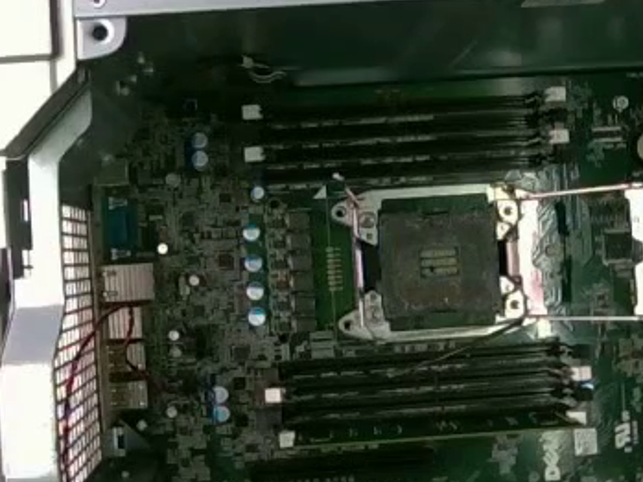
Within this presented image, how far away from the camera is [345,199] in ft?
1.20

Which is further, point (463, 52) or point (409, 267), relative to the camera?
point (409, 267)

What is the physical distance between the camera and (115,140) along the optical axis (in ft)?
0.93

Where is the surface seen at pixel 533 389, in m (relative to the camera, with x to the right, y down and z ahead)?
(0.104, 0.073, 0.367)

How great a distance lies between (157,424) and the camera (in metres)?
0.35

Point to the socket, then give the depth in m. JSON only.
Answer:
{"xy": [433, 262], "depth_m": 0.366}

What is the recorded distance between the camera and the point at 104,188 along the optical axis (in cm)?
34.9

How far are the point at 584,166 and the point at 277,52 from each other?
0.18 m

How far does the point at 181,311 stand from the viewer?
358 millimetres

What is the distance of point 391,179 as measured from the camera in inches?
14.42

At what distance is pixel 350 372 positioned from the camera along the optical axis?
1.189 feet

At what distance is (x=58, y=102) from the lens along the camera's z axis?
0.713 feet

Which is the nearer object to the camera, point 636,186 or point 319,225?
point 636,186

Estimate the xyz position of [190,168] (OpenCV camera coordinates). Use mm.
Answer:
(-65, -36, 360)

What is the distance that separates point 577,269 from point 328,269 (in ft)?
0.41

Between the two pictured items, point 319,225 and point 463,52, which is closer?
point 463,52

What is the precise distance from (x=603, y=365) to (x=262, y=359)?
0.561ft

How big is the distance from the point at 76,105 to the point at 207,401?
0.597 ft
